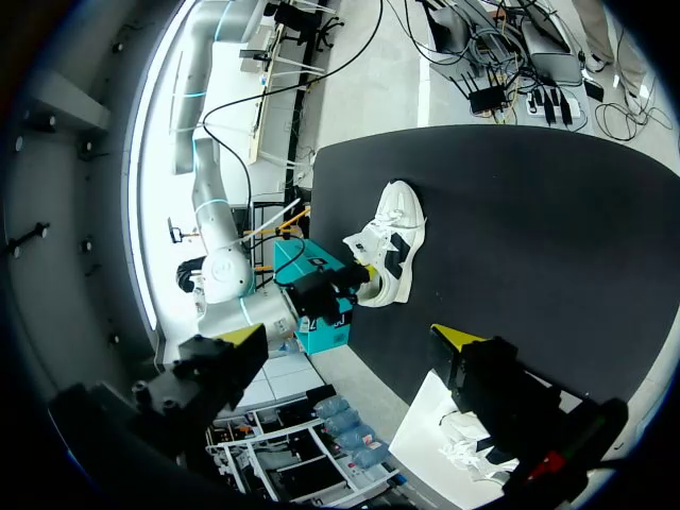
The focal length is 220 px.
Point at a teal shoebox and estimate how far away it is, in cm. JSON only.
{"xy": [317, 335], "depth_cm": 67.9}
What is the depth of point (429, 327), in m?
0.46
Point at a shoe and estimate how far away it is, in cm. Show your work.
Location: (388, 243)
Edges: (365, 305), (400, 181)
Span in the image = sqrt((400 - 365)^2 + (305 - 181)^2) = 129 px
Physical span: about 28.1 cm
Depth = focal length * physical span / span in the image = 220 * 28.1 / 129 = 47.9 cm
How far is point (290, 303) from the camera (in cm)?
37.4
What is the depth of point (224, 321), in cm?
32.6
